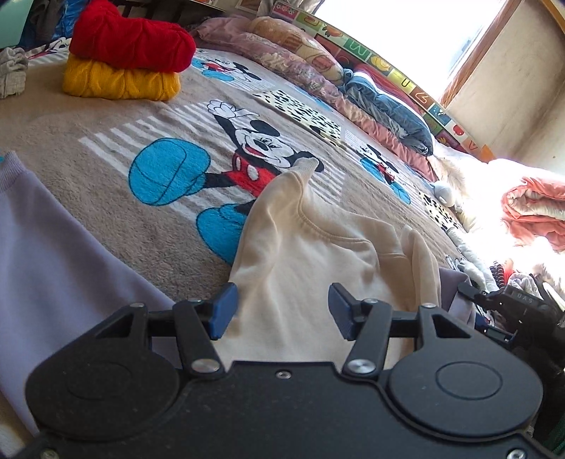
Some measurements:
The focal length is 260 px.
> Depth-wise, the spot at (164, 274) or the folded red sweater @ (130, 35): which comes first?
spot at (164, 274)
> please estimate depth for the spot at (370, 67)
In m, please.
1.336
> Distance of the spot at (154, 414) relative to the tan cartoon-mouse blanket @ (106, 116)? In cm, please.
33.9
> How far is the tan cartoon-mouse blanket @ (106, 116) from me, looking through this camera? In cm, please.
25.2
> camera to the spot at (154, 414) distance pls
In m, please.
0.040
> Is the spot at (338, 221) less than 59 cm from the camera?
yes
